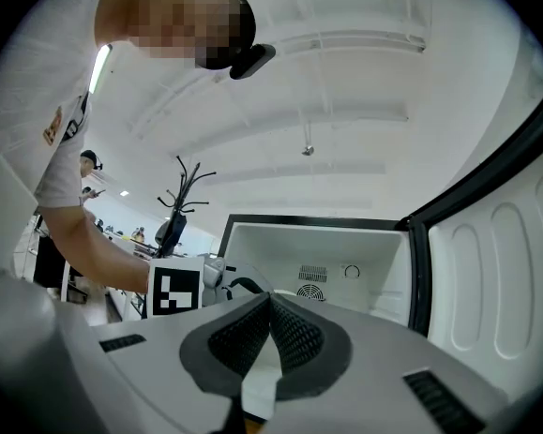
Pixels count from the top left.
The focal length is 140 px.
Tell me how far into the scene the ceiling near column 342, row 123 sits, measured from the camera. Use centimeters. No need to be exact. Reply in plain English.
The estimated depth of the ceiling near column 342, row 123 from the camera is 240 cm.
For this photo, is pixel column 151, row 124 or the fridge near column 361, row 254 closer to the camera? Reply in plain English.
Between pixel column 151, row 124 and the fridge near column 361, row 254, the one more in the foreground is the fridge near column 361, row 254.
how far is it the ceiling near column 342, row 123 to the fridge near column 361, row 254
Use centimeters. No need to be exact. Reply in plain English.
As the crow flies, the ceiling near column 342, row 123 to the fridge near column 361, row 254 is 310 cm.
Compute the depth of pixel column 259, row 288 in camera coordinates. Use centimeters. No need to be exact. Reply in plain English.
Relative to the camera, pixel column 259, row 288 sits at a depth of 22 cm.
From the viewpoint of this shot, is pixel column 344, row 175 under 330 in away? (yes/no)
Yes
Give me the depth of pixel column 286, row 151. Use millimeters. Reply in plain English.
From the lens, pixel column 286, row 151 is about 3319 mm away.
